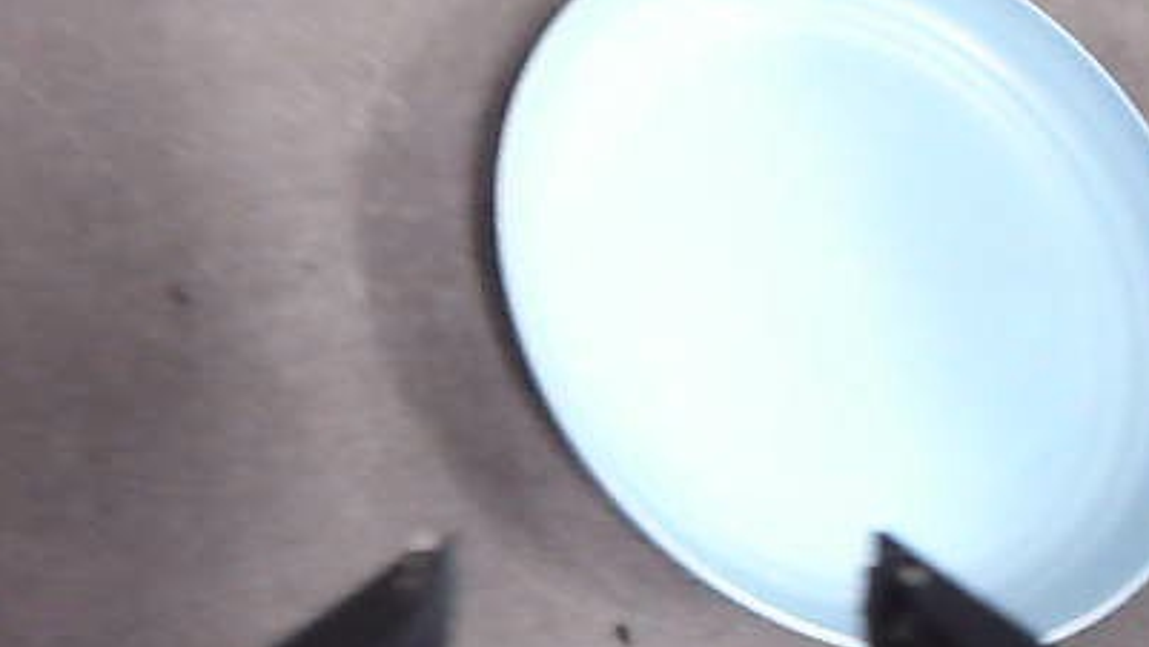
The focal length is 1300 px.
Find the true width of the plate seen at 858,264. In cm, please.
Answer:
20.1 cm
Find the depth of the plate seen at 858,264. In cm, please.
Answer:
34.9 cm
